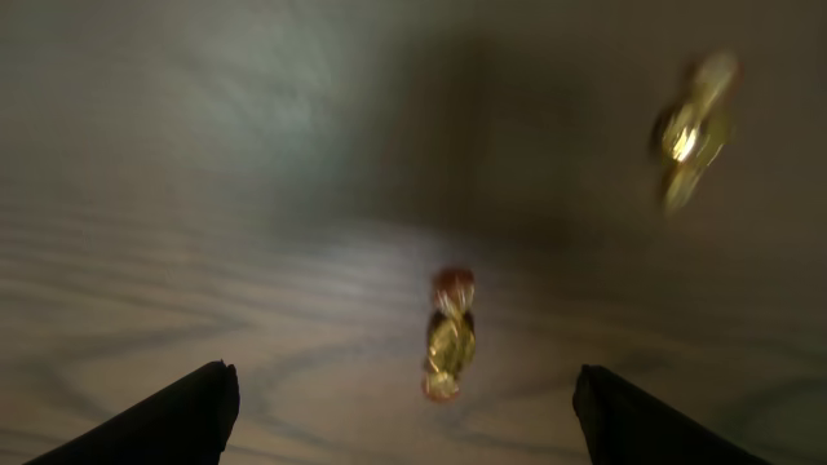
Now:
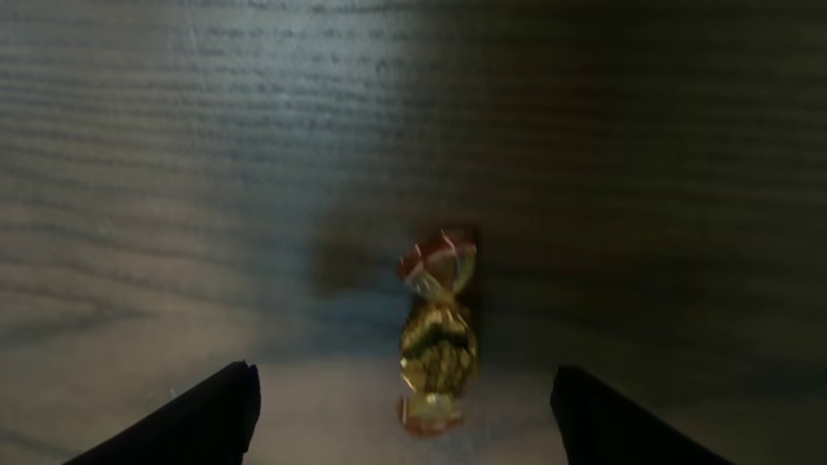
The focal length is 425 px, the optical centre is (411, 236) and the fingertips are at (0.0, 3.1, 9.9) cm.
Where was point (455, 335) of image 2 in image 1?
[462, 336]
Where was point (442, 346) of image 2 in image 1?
[455, 343]
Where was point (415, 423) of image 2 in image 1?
[433, 392]
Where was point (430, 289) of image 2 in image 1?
[449, 310]
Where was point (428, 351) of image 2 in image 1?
[447, 346]
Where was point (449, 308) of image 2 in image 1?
[459, 321]
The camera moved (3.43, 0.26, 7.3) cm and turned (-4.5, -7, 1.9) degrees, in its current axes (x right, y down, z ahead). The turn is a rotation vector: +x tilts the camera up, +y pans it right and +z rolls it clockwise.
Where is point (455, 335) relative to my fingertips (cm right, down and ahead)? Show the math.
In image 1: (462, 336)
Lens distortion: small
Without the rotation = (462, 336) rotated by (4.5, 7, -1.9) degrees = (517, 301)
Disparity in x = 517 - 455 = 62 px
Pixels from centre = 517 - 411 = 106 px
Depth = (focal length * move right - pixels from centre * move ahead) / disparity = (425 * 3.43 - 106 * 7.3) / 62 = (1457.75 - 773.8) / 62 = 683.95 / 62 = 11.0 cm
Right of the camera = (x - centre x) * depth / focal length = (455 - 411) * 11.0 / 425 = 1.1 cm
Down from the camera = (y - centre y) * depth / focal length = (335 - 236) * 11.0 / 425 = 2.6 cm
From the fingertips = (right, down, depth) - fingertips = (1.1, 2.6, 11.0) - (0.0, 3.1, 9.9) = (1.1, -0.5, 1.1) cm
Would closing now pinch that exact spot? maybe
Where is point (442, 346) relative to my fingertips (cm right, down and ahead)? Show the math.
In image 1: (455, 343)
Lens distortion: small
Without the rotation = (455, 343) rotated by (4.5, 7, -1.9) degrees = (510, 308)
Disparity in x = 510 - 442 = 68 px
Pixels from centre = 510 - 411 = 99 px
Depth = (focal length * move right - pixels from centre * move ahead) / disparity = (425 * 3.43 - 99 * 7.3) / 68 = (1457.75 - 722.7) / 68 = 735.05 / 68 = 10.8 cm
Right of the camera = (x - centre x) * depth / focal length = (442 - 411) * 10.8 / 425 = 0.8 cm
Down from the camera = (y - centre y) * depth / focal length = (346 - 236) * 10.8 / 425 = 2.8 cm
From the fingertips = (right, down, depth) - fingertips = (0.8, 2.8, 10.8) - (0.0, 3.1, 9.9) = (0.8, -0.3, 0.9) cm
Would closing now pinch that exact spot? maybe
